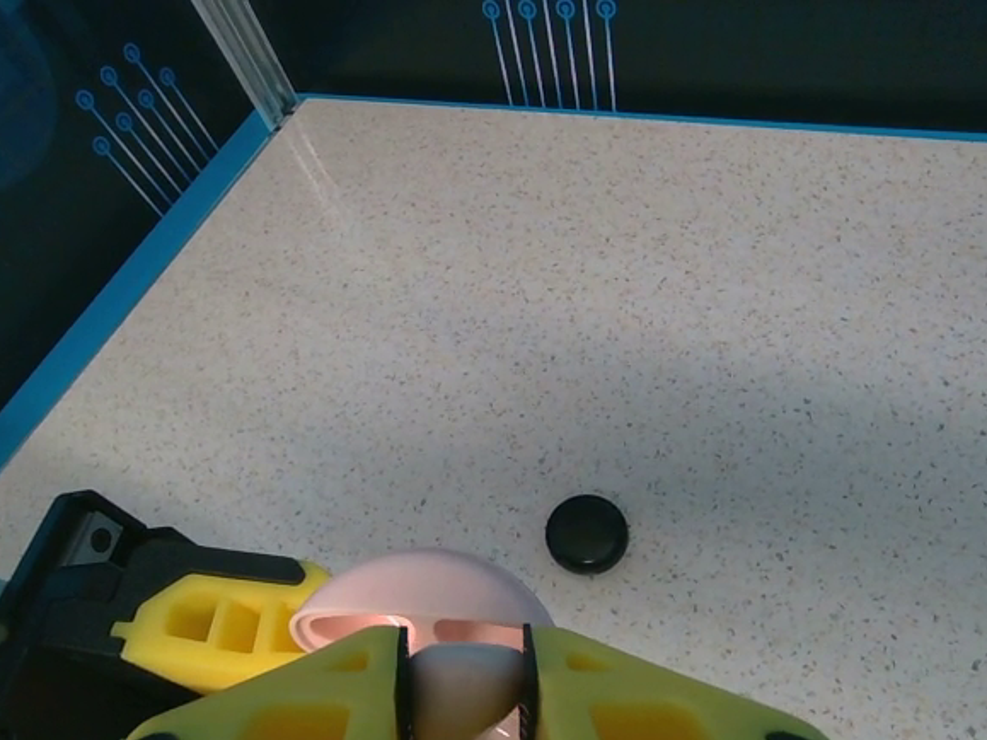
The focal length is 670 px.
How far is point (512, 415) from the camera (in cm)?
47.5
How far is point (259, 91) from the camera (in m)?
0.80
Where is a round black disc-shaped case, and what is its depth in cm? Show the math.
Pixel: (587, 534)
Edge pixels: (546, 535), (628, 535)
Span in the image = 628 - 546 = 82 px
Physical span ≈ 4.8 cm
Depth = focal length · physical span / span in the image = 670 · 4.8 / 82 = 39.2 cm
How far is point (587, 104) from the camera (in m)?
0.65
